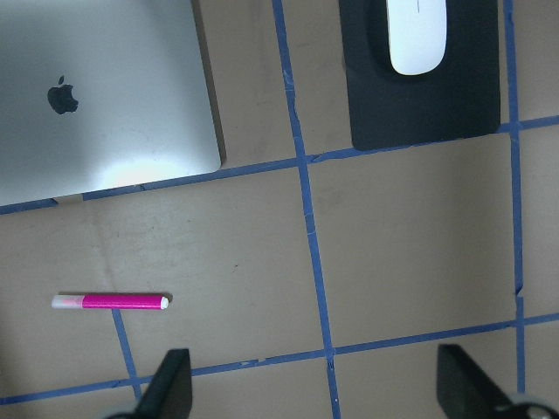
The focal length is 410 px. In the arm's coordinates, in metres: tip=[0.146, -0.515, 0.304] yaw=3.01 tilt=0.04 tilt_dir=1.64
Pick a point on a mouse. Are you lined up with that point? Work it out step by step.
Mouse: pixel (417, 39)
Spot straight below the gripper: (290, 220)
Offset right in the image: about 0.131 m
Offset up in the image: about 0.187 m
Image right, in the arm's axes = (cos(yaw), sin(yaw)) = (cos(3.01), sin(3.01)) = (-0.991, 0.131)
Image up, in the arm's axes = (-sin(yaw), cos(yaw)) = (-0.131, -0.991)
Move = offset right * image right + offset up * image up = 0.131 * (-0.991, 0.131) + 0.187 * (-0.131, -0.991) = (-0.154, -0.168) m
Goal = tip + move = (0.146, -0.515) + (-0.154, -0.168) = (-0.008, -0.683) m
Length of the move = sqrt((-0.154)^2 + (-0.168)^2) = 0.228 m
Lined up (within 0.02 m)? 0.228 >= 0.02, so no
